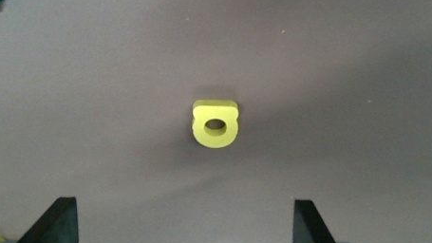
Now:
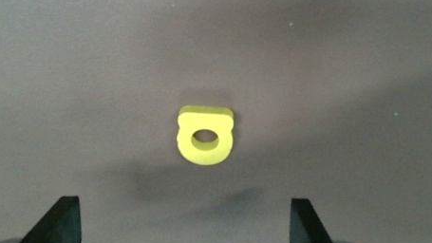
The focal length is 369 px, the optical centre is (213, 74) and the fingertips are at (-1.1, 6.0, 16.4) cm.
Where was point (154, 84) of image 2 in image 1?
[172, 83]
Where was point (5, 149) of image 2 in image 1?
[47, 141]
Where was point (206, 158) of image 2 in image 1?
[216, 142]
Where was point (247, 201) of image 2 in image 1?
[251, 175]
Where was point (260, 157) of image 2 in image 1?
[262, 139]
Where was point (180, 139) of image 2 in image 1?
[195, 127]
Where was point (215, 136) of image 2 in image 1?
[223, 124]
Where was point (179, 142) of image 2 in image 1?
[194, 130]
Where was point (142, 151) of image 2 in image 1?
[163, 138]
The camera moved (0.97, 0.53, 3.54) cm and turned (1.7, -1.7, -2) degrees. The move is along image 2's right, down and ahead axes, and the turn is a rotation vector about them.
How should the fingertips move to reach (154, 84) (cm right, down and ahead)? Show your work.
Match in image 1: (172, 83)
Lens distortion: small
With the camera's turn undone = (172, 83) rotated by (-1.7, 1.7, 2) degrees = (183, 93)
Parallax in x = 183 − 154 = 29 px
Pixels from centre = 183 − 213 = -30 px
Depth = (focal length × move right − pixels from centre × move ahead) ÷ parallax = (369 × 0.97 − (-30) × 3.54) ÷ 29 = (357.93 − (-106.2)) ÷ 29 = 464.13 ÷ 29 = 16.0 cm
Right of the camera = (x − centre x) × depth ÷ focal length = (154 − 213) × 16.0 ÷ 369 = -2.6 cm
Down from the camera = (y − centre y) × depth ÷ focal length = (84 − 74) × 16.0 ÷ 369 = 0.4 cm
From the fingertips = (right, down, depth) − fingertips = (-2.6, 0.4, 16.0) − (-1.1, 6.0, 16.4) = (-1.5, -5.6, -0.4) cm
If I closed now, would that point be between the fingertips? no
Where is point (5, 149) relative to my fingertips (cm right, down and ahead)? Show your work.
Match in image 1: (47, 141)
Lens distortion: small
With the camera's turn undone = (47, 141) rotated by (-1.7, 1.7, 2) degrees = (57, 146)
Parallax in x = 57 − 5 = 52 px
Pixels from centre = 57 − 213 = -156 px
Depth = (focal length × move right − pixels from centre × move ahead) ÷ parallax = (369 × 0.97 − (-156) × 3.54) ÷ 52 = (357.93 − (-552.24)) ÷ 52 = 910.17 ÷ 52 = 17.5 cm
Right of the camera = (x − centre x) × depth ÷ focal length = (5 − 213) × 17.5 ÷ 369 = -9.9 cm
Down from the camera = (y − centre y) × depth ÷ focal length = (149 − 74) × 17.5 ÷ 369 = 3.6 cm
From the fingertips = (right, down, depth) − fingertips = (-9.9, 3.6, 17.5) − (-1.1, 6.0, 16.4) = (-8.8, -2.4, 1.1) cm
If I closed now, would that point be between the fingertips? no
